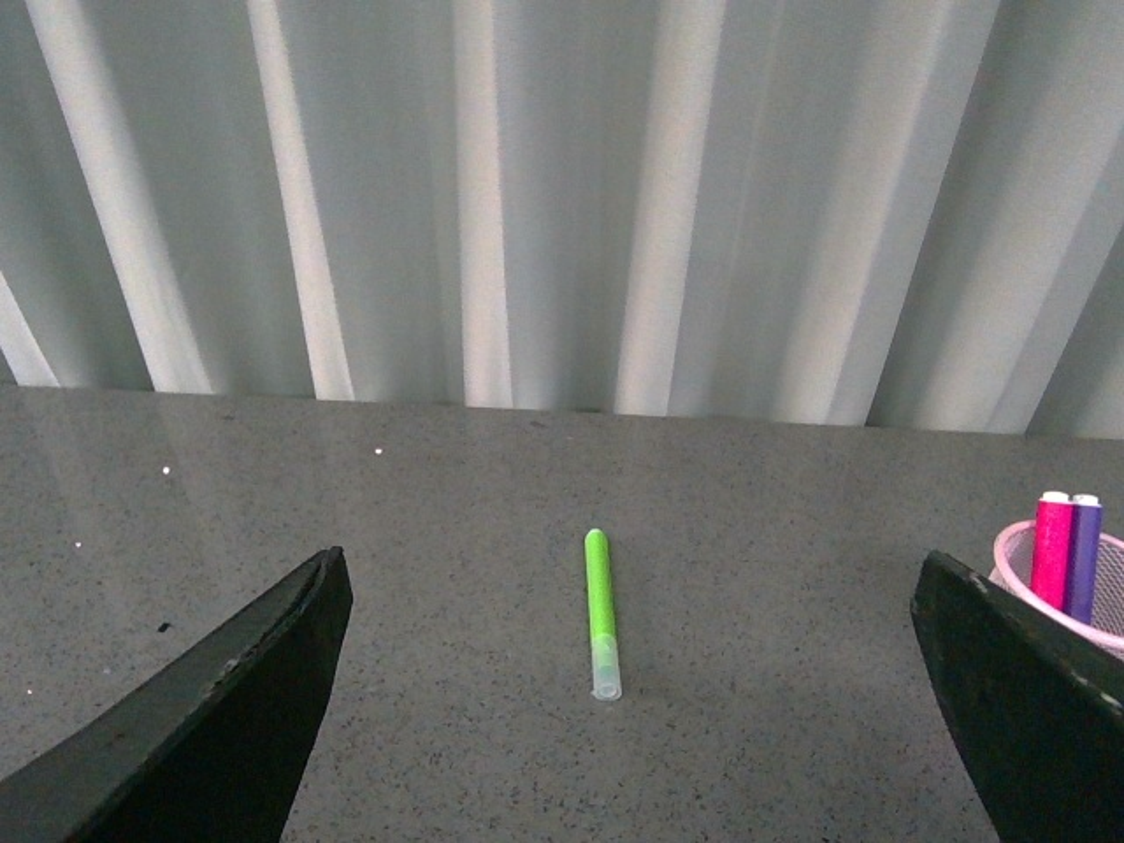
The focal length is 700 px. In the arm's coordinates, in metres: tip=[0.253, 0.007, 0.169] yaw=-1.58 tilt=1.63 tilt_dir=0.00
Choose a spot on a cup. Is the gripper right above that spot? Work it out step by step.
Cup: pixel (1109, 598)
Where the gripper would land: below the image
Error right in the image ≈ 0.313 m
Error up in the image ≈ 0.235 m
Image right, in the arm's axes = (cos(yaw), sin(yaw)) = (cos(-1.58), sin(-1.58)) = (-0.009, -1.000)
Image up, in the arm's axes = (-sin(yaw), cos(yaw)) = (1.000, -0.009)
Move = error right × image right + error up × image up = 0.313 × (-0.009, -1.000) + 0.235 × (1.000, -0.009) = (0.232, -0.315) m
Goal = tip + move = (0.253, 0.007) + (0.232, -0.315) = (0.485, -0.308) m
Length of the move = √(0.232² + (-0.315)²) = 0.391 m
Lined up (within 0.02 m)? 0.391 ≥ 0.02, so no
